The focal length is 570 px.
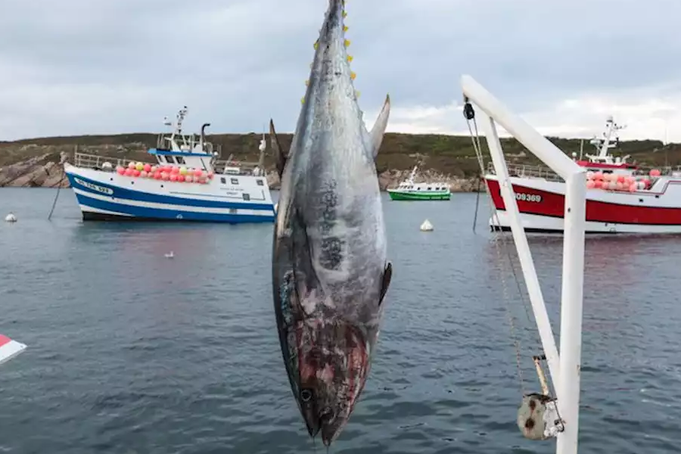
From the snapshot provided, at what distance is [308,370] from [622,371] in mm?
12364

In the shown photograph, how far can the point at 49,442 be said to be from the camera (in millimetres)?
9076

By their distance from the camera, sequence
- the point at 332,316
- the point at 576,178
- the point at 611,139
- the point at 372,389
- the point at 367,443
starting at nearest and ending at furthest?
the point at 332,316 < the point at 576,178 < the point at 367,443 < the point at 372,389 < the point at 611,139

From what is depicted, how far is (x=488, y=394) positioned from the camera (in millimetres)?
11356

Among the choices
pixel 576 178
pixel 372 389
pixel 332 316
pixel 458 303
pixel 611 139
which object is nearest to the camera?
pixel 332 316

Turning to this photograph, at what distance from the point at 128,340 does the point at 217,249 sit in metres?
19.2

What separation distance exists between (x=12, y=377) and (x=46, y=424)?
2.90m

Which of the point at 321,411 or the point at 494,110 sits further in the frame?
the point at 494,110

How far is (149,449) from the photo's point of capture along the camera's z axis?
8.89 metres

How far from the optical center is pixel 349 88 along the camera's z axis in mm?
2848

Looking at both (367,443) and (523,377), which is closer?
(367,443)

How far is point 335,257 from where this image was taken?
8.11ft

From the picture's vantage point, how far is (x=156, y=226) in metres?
45.5

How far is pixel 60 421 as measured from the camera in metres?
9.81

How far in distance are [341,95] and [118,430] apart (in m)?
8.63

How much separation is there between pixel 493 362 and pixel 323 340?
11.9m

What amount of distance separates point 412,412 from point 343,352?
8.49m

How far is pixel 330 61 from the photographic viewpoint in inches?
114

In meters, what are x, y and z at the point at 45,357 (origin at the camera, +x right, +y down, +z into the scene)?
(-6.92, 3.05, 13.46)

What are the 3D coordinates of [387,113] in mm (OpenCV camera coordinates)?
(225, -546, 2730)

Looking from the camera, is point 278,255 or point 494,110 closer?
point 278,255

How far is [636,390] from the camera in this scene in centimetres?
1164

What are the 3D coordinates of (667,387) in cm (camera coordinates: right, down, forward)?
(659, 324, 1179)
